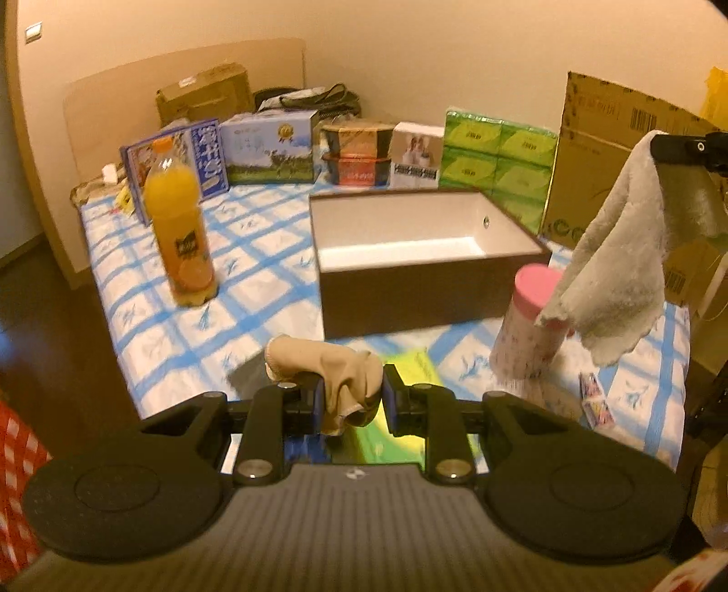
farther object (the surface at column 525, row 370 | the surface at column 442, row 240) ... the surface at column 442, row 240
line length the surface at column 442, row 240 to the surface at column 444, row 84 ... 95.8 centimeters
the surface at column 632, row 317 observed depth ... 16.0 centimeters
point-to-point distance the surface at column 482, row 200–the surface at column 526, row 126 ... 22.7 centimeters
distance to the surface at column 526, row 126 minus distance to the surface at column 277, row 332 ... 14.6 centimeters
depth gap the surface at column 444, row 84 vs the surface at column 482, row 200 ... 59.7 centimeters
